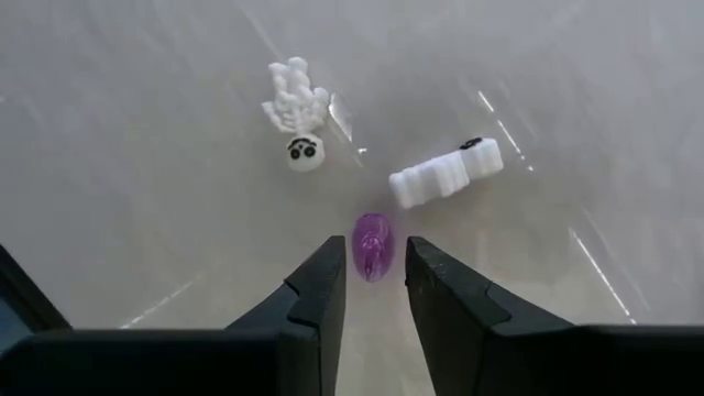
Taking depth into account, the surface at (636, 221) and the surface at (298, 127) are 12 centimetres apart.
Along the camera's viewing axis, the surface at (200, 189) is 13 centimetres out.
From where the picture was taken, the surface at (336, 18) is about 11 centimetres away.
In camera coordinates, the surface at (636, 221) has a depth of 12 centimetres.
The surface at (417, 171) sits 11 centimetres from the camera.
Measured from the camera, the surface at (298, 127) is 12 centimetres away.
